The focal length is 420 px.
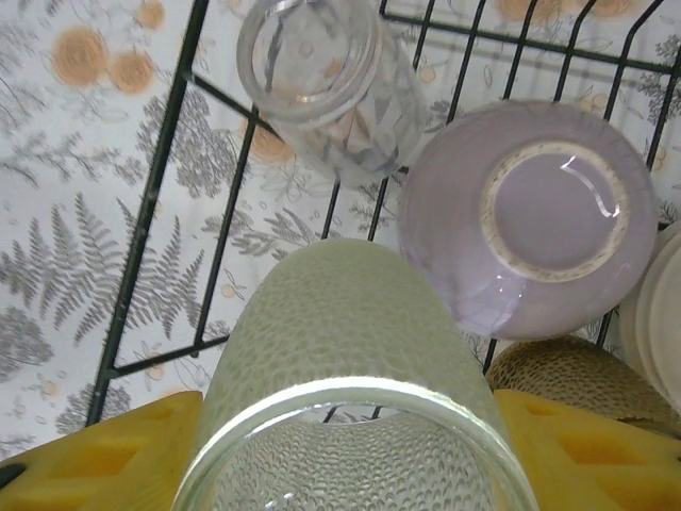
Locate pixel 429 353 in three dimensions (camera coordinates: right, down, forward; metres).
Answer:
(0.015, 0.017, 0.073)

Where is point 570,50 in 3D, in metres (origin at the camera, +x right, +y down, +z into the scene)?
(0.128, -0.116, 0.232)

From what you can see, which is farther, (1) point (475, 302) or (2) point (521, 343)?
(2) point (521, 343)

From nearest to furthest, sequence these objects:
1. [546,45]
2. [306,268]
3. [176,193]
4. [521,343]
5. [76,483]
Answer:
[76,483] < [306,268] < [521,343] < [546,45] < [176,193]

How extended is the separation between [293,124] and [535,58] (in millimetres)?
165

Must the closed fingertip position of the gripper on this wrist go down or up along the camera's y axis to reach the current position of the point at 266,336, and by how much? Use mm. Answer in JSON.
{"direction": "up", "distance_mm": 20}

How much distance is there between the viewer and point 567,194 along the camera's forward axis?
0.15 metres

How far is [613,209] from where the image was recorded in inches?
5.74

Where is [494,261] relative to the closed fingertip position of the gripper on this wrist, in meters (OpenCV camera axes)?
(0.054, -0.033, 0.060)

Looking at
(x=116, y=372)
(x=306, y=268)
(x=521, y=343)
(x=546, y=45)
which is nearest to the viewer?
(x=306, y=268)

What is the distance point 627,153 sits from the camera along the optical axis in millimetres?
157

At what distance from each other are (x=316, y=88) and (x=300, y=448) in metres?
0.12

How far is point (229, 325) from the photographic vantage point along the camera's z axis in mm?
261

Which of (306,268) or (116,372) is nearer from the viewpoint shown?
(306,268)

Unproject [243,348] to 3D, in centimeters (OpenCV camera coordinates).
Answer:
(-2.0, 1.9, 8.2)

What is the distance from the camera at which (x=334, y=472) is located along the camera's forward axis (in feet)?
0.35

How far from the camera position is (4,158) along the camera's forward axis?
283mm

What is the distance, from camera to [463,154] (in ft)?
0.53

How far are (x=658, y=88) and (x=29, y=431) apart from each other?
446 mm

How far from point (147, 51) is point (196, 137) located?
68 millimetres

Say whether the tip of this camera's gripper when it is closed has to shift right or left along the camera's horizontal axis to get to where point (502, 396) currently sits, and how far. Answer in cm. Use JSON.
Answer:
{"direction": "right", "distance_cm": 3.3}

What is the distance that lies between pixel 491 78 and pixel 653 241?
13.0 cm

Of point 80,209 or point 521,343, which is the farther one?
point 80,209

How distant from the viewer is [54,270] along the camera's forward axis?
0.910ft

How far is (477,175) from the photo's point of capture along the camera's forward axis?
15.5 cm

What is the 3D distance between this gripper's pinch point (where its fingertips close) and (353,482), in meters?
0.03

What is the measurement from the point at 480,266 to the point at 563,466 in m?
0.10
